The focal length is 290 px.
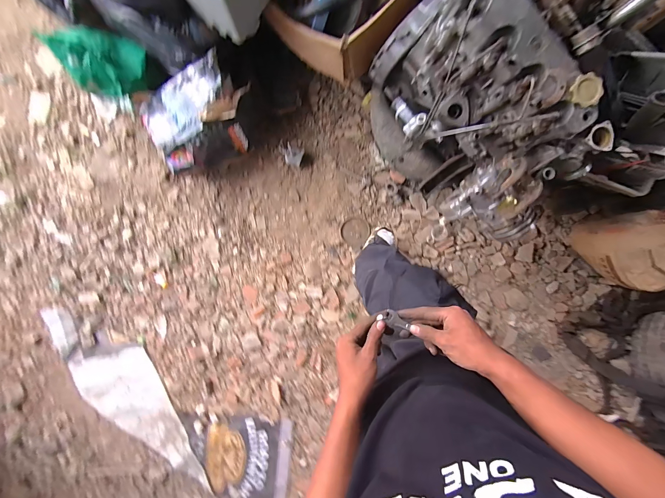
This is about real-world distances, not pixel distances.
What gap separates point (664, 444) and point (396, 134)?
1.81m

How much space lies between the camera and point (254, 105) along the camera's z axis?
1244 mm

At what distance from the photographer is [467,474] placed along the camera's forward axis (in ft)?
0.96

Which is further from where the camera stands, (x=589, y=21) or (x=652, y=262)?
(x=652, y=262)

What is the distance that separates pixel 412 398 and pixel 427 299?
32.3 cm

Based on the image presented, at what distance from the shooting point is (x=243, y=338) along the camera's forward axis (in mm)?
1383

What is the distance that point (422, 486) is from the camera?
300 millimetres

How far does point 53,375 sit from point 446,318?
1.87 m

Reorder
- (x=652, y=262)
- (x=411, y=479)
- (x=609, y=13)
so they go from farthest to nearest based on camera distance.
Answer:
1. (x=652, y=262)
2. (x=609, y=13)
3. (x=411, y=479)

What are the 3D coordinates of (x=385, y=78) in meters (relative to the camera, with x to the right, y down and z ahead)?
(0.196, -0.637, 1.089)

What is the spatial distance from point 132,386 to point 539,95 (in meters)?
1.93

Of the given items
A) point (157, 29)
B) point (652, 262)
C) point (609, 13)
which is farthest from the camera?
point (652, 262)

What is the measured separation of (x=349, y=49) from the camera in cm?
100.8

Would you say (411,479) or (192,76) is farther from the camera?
(192,76)

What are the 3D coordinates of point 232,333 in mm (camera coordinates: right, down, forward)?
(-477, 404, 1389)

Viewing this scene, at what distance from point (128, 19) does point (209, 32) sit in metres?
0.31

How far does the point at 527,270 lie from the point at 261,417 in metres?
1.43

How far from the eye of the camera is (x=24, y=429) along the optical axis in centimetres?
137.6

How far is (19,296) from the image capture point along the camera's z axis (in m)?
1.42

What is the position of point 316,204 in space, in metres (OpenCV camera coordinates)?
(-0.075, -0.212, 1.378)

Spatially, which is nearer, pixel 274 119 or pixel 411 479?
pixel 411 479

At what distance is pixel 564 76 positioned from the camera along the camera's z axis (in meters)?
0.69

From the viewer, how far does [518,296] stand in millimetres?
1363
